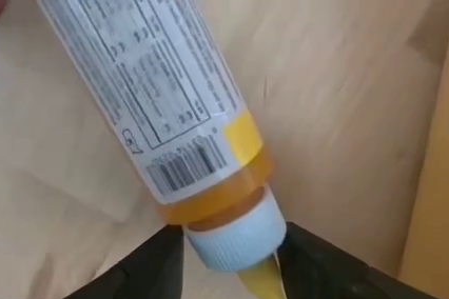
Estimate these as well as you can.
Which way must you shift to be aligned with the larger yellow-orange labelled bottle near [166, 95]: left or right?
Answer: left
